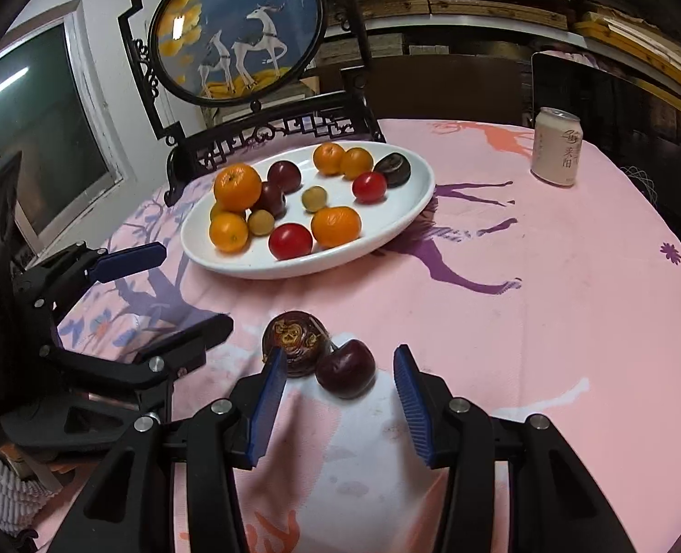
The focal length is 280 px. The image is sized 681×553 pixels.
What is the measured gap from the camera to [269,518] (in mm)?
96

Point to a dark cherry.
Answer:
(346, 369)

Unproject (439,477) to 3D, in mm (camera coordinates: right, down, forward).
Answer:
(46, 93, 100)

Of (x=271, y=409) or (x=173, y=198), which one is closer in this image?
(x=271, y=409)

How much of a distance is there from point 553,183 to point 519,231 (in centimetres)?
13.6

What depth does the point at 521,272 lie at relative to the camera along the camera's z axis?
6.86 inches

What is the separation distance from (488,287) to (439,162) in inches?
8.57

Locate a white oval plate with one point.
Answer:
(405, 211)

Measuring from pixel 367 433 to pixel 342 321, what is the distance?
0.243ft

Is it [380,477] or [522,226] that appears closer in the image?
[380,477]

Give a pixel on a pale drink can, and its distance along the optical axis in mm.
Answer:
(556, 148), 224 mm

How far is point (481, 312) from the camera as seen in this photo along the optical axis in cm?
16.1

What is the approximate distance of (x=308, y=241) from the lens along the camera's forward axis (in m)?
0.203

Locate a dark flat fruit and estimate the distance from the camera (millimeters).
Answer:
(295,339), 153 millimeters

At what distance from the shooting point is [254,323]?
0.190 meters

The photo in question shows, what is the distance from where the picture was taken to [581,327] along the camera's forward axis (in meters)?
0.129

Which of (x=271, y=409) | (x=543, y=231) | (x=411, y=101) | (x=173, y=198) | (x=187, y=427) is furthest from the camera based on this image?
(x=411, y=101)

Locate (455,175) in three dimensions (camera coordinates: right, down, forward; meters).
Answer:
(0.132, -0.117, 0.290)

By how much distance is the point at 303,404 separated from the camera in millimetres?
143

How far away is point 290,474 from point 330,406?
0.144 feet

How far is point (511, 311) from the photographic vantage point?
6.11 inches
